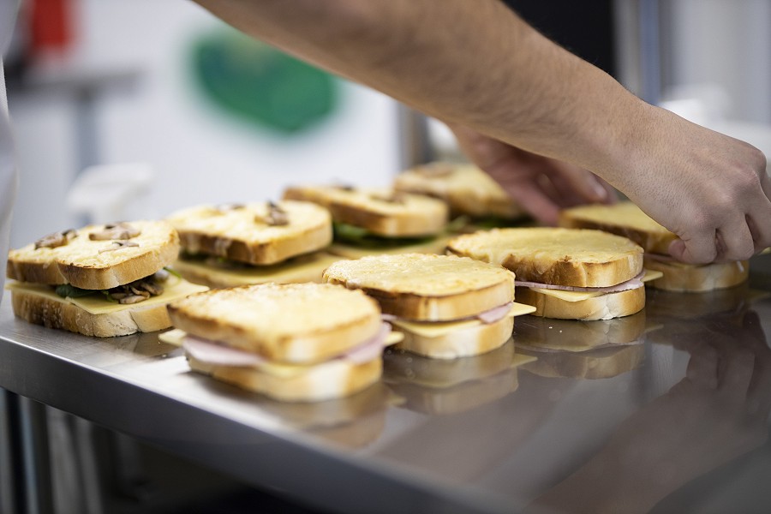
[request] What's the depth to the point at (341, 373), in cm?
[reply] 63.0 cm.
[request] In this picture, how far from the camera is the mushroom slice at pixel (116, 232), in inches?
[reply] 32.4 in.
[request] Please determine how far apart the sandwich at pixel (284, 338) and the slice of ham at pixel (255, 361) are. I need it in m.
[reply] 0.024 m.
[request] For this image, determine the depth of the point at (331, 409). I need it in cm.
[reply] 62.1 cm.
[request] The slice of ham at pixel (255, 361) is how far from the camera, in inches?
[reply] 24.9 in.
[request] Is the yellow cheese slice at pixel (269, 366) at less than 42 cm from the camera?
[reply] No.
